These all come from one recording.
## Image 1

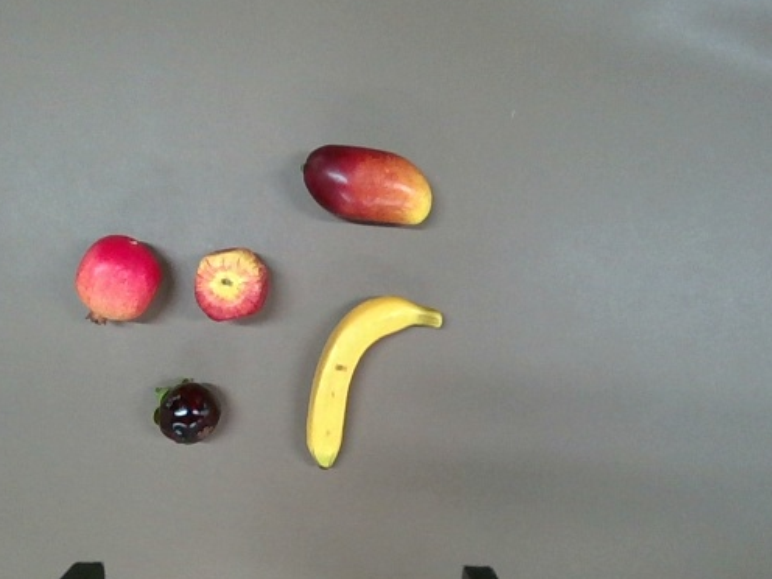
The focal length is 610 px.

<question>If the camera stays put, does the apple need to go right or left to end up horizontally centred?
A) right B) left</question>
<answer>A</answer>
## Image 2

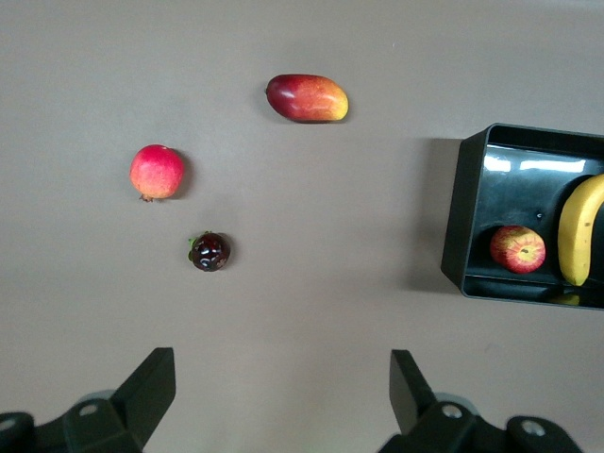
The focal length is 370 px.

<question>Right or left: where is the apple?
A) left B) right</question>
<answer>B</answer>
